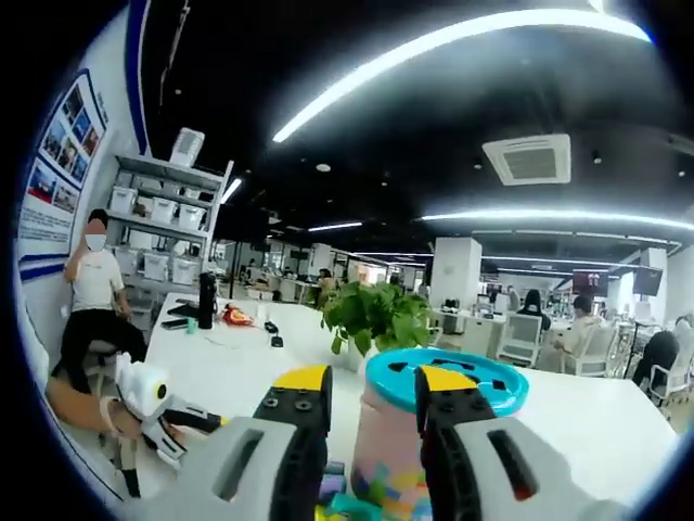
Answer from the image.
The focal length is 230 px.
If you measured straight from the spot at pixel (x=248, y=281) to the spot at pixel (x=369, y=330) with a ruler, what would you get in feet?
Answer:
Approx. 21.7ft.
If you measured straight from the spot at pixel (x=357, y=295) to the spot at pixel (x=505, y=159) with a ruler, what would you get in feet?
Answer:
Approx. 7.6ft.
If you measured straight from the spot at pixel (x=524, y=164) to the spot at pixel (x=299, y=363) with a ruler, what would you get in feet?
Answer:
Approx. 8.7ft.
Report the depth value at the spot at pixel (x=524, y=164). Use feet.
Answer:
Approx. 6.1ft.
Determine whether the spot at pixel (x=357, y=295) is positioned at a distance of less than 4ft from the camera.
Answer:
Yes.
